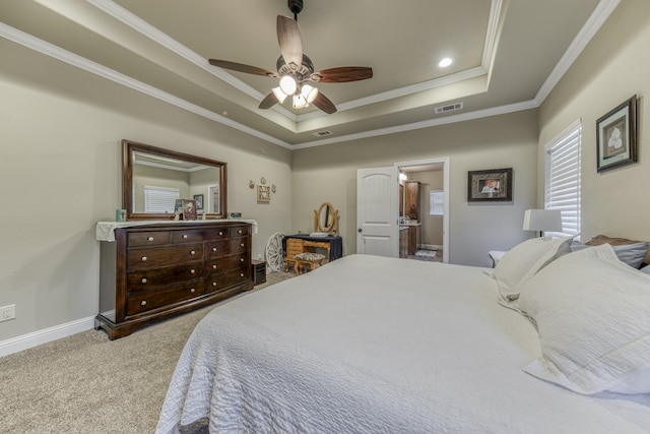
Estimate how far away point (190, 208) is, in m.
3.291
